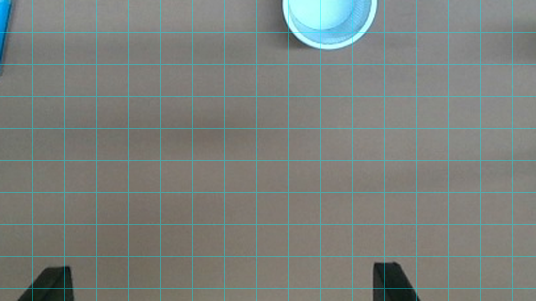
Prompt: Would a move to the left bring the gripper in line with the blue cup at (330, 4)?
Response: No.

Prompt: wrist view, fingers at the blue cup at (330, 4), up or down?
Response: Up.

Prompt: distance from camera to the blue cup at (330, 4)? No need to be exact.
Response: 576 mm.

